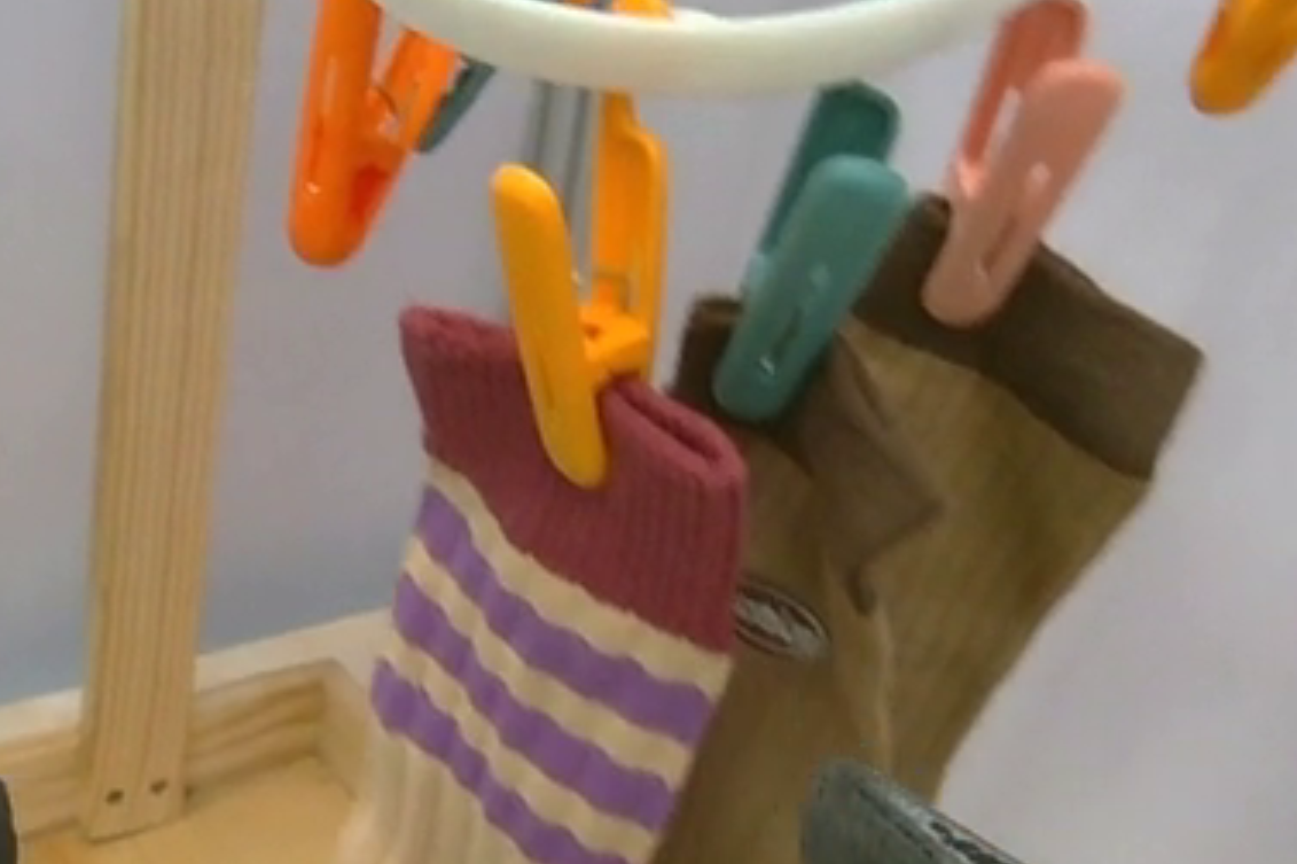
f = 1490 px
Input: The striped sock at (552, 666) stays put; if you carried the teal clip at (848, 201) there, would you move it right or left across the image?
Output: left
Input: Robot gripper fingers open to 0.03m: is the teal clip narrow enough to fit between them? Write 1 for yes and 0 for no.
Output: 1
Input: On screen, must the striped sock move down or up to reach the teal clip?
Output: up
